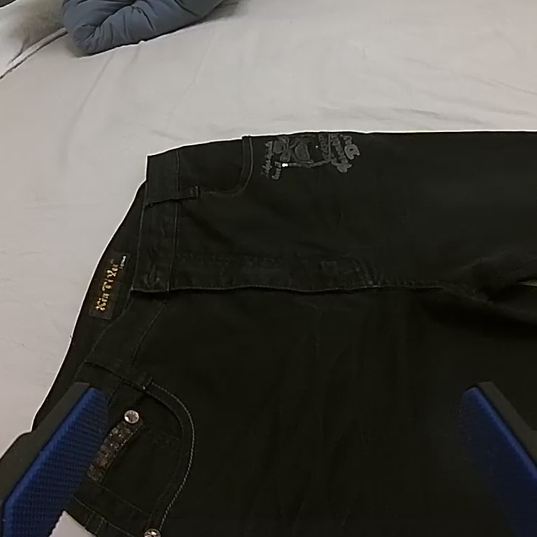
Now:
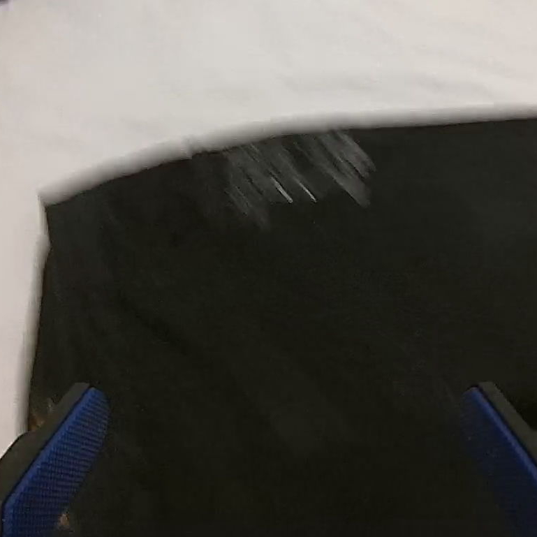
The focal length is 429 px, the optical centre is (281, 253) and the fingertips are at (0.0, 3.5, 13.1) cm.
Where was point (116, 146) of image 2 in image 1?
[199, 140]
